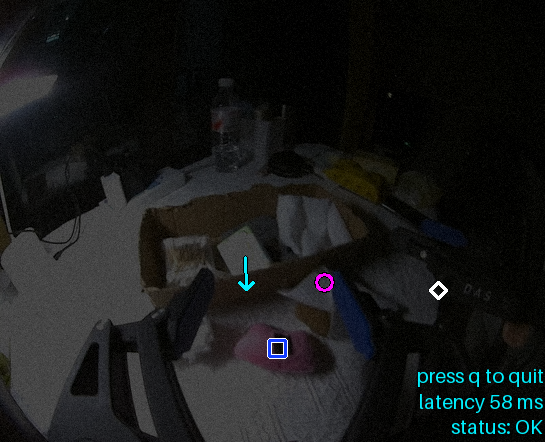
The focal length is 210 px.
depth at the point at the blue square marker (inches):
6.1
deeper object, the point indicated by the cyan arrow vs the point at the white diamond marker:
point indicated by the cyan arrow
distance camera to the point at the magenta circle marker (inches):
7.8
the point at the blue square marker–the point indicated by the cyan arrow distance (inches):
2.8
